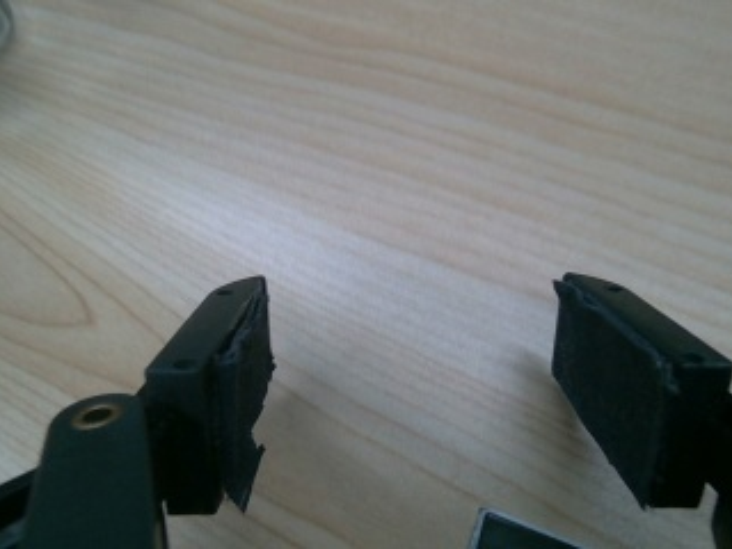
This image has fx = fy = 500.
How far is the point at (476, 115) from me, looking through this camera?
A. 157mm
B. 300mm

A. 157mm

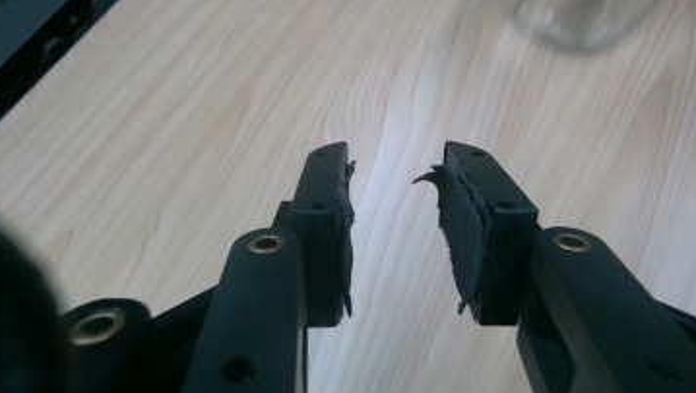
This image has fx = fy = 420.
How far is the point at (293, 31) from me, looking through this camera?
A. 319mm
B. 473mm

A. 319mm

